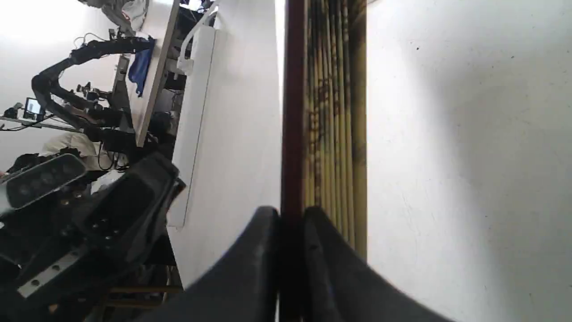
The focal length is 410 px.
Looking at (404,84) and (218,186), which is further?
(218,186)

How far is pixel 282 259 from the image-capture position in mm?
106

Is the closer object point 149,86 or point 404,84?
point 404,84

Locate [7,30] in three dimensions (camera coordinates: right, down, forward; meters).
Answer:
(-2.308, -0.884, 3.321)

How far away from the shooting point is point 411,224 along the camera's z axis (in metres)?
0.278

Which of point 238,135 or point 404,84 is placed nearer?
point 404,84

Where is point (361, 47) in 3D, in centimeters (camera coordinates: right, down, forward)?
(2.8, -3.6, 16.0)

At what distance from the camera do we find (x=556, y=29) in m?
0.212

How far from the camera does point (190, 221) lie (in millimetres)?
796

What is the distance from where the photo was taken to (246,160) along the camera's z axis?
1.892ft

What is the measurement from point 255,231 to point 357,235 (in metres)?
0.074

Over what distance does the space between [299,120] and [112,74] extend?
11.792 ft

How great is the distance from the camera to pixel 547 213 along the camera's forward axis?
7.90 inches

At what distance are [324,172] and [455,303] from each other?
149mm

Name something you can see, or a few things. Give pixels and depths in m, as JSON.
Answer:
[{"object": "cream pleats", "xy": [335, 112], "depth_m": 0.151}]

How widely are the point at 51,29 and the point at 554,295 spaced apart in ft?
13.158

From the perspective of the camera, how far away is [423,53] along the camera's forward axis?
296mm

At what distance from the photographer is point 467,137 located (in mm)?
249
